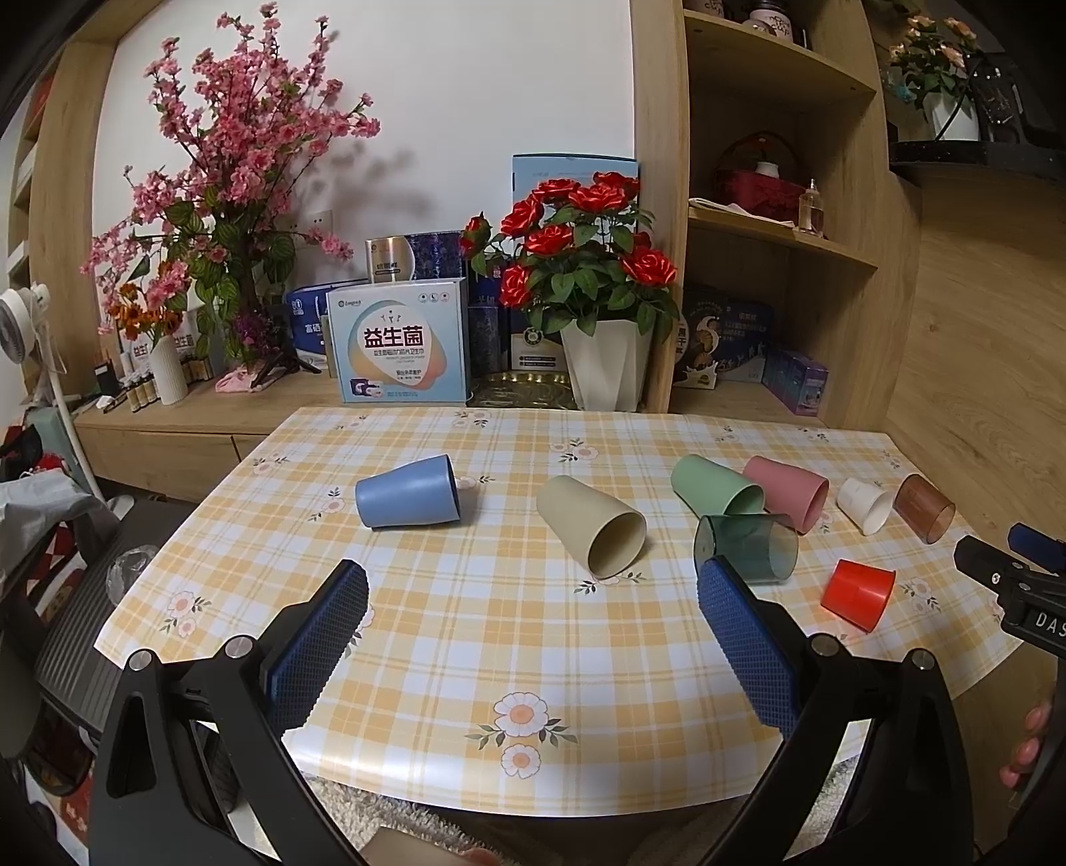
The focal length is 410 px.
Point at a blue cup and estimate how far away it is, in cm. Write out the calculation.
Pixel: (416, 494)
Opposite edges: (400, 467), (412, 525)
Apparent size = sqrt((412 - 400)^2 + (525 - 467)^2) = 59 px
Real size ≈ 6.3 cm
Depth = focal length * real size / apparent size = 410 * 6.3 / 59 = 43.8 cm
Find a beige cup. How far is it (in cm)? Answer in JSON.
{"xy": [593, 524], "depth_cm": 34.8}
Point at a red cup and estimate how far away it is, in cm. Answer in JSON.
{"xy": [860, 590], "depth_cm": 27.0}
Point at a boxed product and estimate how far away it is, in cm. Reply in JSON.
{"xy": [398, 335], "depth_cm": 73.2}
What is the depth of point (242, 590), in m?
0.326
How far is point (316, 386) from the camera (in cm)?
89.4
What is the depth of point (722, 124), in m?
0.667
